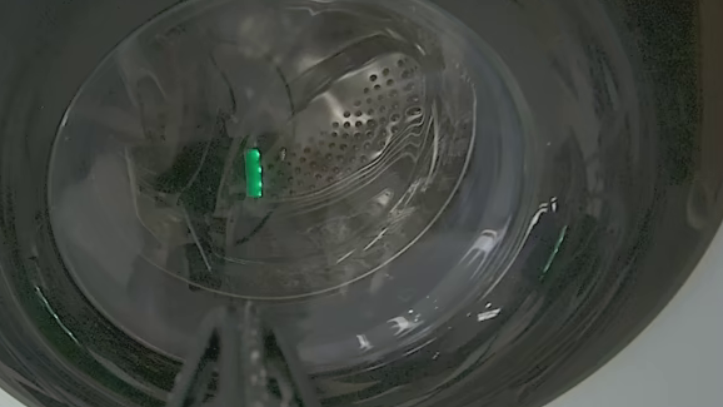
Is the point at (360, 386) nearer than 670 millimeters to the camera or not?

Yes.

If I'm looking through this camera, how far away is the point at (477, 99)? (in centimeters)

That's 39.9 centimeters.

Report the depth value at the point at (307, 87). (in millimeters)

About 407 millimeters from the camera.

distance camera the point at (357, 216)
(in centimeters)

The camera is 46.9 centimeters from the point at (357, 216).

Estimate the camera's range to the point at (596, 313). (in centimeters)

Depth: 45.2 centimeters.

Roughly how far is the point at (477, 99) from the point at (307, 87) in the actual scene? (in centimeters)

It's about 10.4 centimeters.

